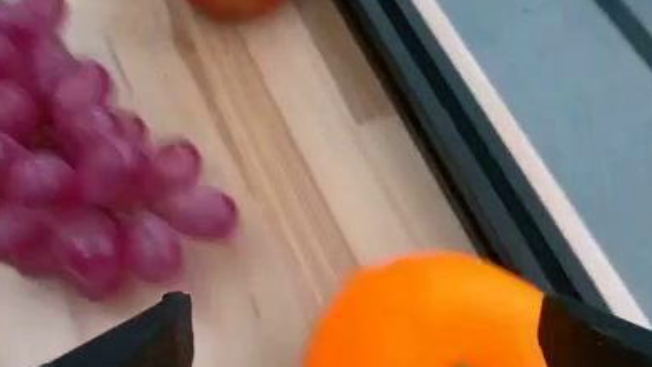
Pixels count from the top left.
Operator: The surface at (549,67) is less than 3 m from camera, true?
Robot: Yes.
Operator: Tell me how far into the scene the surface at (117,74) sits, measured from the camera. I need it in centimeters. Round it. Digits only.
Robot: 22
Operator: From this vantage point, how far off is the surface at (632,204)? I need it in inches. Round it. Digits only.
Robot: 45
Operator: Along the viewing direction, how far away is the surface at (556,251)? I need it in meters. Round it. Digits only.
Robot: 0.17
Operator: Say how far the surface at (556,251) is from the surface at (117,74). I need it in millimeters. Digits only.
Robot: 175
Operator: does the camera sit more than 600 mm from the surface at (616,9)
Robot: Yes.
